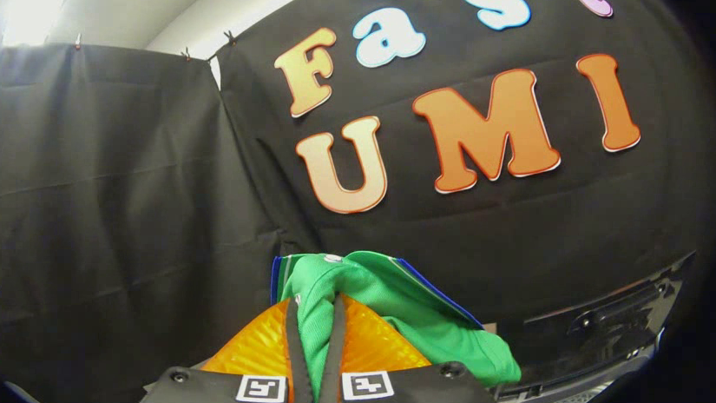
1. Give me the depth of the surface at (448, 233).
Roughly 82 cm.
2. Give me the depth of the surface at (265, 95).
Roughly 100 cm.
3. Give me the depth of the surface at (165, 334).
Roughly 57 cm.
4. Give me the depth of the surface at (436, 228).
Roughly 83 cm.
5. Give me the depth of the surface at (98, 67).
Roughly 49 cm.
